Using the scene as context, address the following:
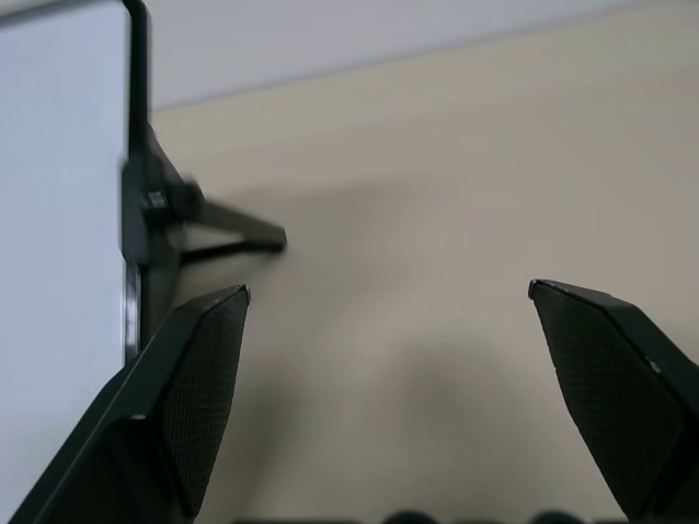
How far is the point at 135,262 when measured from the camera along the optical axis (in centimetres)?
12.3

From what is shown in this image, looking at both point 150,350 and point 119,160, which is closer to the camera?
point 150,350

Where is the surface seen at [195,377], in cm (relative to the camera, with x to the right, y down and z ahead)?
(-2.5, 1.9, 6.9)

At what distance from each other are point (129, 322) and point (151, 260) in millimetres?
19

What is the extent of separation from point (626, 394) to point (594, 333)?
11 millimetres

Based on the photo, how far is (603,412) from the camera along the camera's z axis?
7.8cm

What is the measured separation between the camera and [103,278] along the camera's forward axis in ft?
0.404

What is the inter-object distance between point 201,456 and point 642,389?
7.2cm

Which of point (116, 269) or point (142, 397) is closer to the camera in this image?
point (142, 397)

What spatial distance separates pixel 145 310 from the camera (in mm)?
123

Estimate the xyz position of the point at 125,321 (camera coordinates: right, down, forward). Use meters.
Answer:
(-0.063, 0.017, 0.120)

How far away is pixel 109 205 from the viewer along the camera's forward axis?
0.419 feet

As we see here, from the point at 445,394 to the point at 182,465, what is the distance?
11.0 centimetres

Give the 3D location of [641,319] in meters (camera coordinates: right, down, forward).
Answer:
(0.051, 0.010, 0.075)

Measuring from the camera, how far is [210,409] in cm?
7.7

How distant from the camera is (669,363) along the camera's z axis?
0.065 meters

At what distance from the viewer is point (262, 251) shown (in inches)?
9.41

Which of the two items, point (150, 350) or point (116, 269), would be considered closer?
point (150, 350)

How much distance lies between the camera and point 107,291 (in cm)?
12.2
